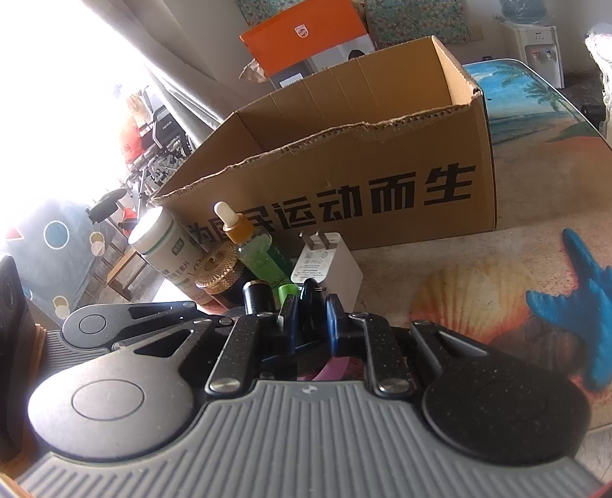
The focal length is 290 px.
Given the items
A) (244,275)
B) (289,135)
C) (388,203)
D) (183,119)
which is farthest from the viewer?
(183,119)

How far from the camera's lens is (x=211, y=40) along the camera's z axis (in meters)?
1.19

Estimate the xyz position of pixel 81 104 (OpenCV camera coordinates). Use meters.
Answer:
(-1.928, -1.194, 1.650)

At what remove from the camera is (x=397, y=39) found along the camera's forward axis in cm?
127.5

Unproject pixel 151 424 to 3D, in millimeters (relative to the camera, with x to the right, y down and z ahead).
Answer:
(-30, 35, 43)

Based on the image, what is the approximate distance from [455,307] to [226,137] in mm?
371

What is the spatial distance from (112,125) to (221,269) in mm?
2385

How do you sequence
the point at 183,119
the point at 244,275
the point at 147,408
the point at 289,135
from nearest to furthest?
1. the point at 147,408
2. the point at 244,275
3. the point at 289,135
4. the point at 183,119

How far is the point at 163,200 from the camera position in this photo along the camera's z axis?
0.27 metres

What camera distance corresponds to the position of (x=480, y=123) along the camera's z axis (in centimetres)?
13.3

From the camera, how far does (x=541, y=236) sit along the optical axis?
168 mm

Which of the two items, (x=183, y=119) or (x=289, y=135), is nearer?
(x=289, y=135)

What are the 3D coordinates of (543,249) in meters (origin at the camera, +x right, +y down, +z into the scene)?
(0.178, 0.003, 0.161)

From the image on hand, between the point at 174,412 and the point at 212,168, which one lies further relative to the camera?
the point at 212,168

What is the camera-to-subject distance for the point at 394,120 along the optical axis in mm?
151

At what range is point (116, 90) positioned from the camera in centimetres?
176.9

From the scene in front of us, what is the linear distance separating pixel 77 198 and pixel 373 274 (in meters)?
2.52

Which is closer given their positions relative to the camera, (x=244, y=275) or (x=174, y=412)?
(x=174, y=412)

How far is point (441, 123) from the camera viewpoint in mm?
142

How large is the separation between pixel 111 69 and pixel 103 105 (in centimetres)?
33.2

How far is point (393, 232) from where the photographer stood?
9.05 inches

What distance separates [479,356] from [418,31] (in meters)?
1.78

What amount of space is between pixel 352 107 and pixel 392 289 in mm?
271
